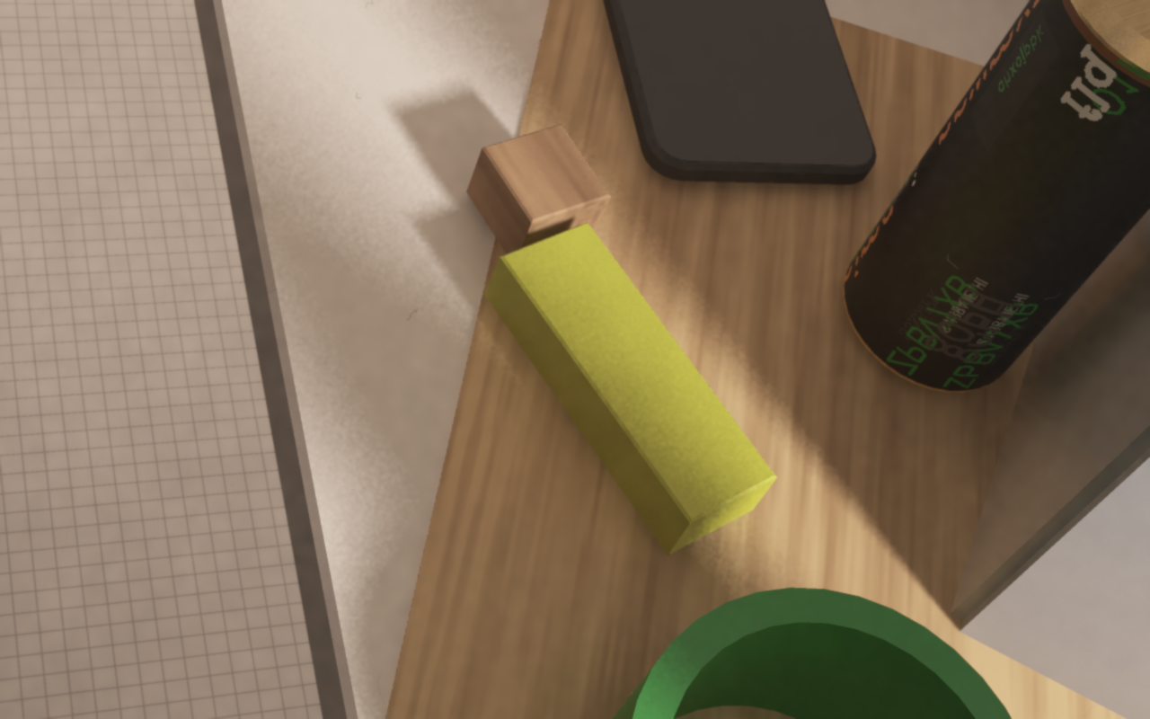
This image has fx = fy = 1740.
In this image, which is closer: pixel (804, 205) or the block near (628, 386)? block near (628, 386)
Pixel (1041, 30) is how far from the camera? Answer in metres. 0.394
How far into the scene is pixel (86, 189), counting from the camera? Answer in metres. 1.209
